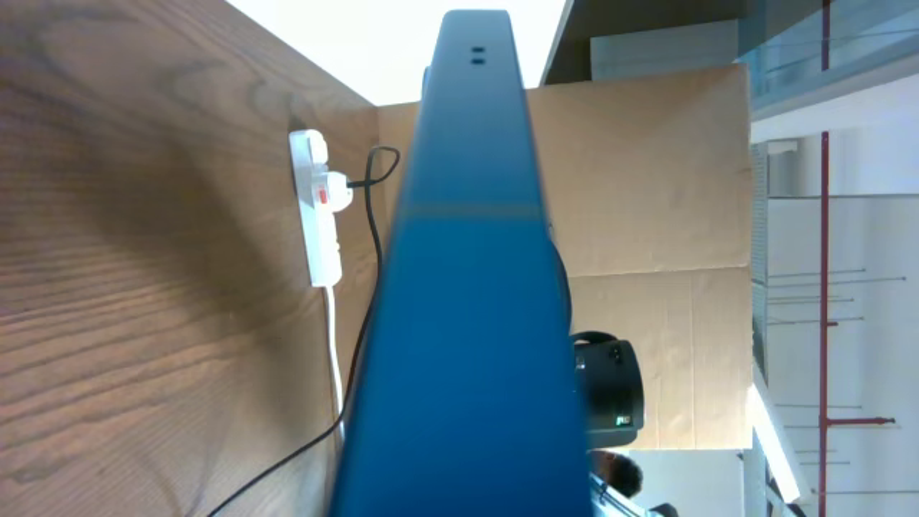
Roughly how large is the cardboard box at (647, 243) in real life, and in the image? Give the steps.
Actual size ≈ 79.1 cm
Endpoints: (637, 79), (660, 448)
Size in pixels = √((660 − 637)² + (448 − 79)²) = 370 px
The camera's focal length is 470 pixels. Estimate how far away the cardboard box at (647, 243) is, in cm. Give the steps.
Distance from the camera = focal length × actual size ÷ size in pixels = 470 × 79.1 ÷ 370 = 100.5 cm
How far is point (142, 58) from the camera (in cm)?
34.9
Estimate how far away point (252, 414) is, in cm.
46.4
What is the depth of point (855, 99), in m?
2.11
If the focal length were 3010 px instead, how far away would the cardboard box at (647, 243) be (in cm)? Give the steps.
Distance from the camera = focal length × actual size ÷ size in pixels = 3010 × 79.1 ÷ 370 = 643.5 cm
